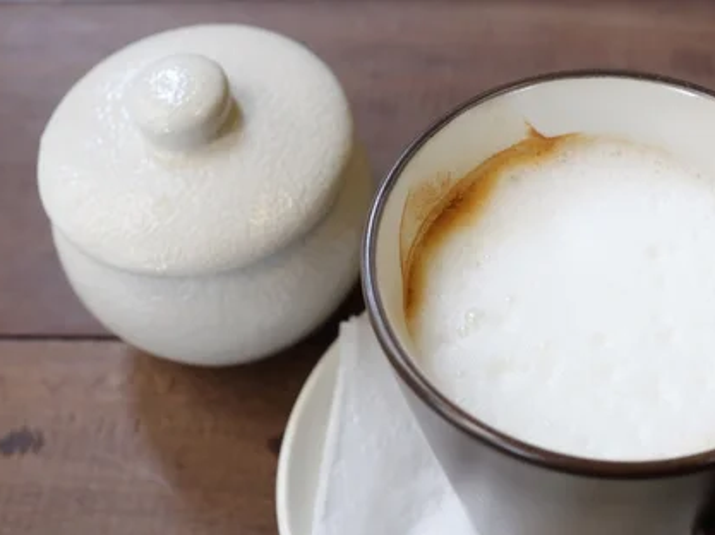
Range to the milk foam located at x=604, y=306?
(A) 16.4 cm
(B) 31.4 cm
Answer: (B)
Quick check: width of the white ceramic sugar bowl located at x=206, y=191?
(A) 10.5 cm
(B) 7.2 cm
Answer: (B)
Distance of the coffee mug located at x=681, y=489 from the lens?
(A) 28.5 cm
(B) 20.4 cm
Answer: (A)
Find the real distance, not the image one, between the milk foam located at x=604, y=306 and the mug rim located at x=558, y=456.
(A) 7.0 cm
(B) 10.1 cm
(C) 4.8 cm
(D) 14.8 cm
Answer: (C)
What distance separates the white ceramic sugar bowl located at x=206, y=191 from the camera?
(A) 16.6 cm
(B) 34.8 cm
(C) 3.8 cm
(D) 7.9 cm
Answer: (B)
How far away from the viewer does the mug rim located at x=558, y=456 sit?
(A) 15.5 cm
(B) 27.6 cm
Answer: (B)
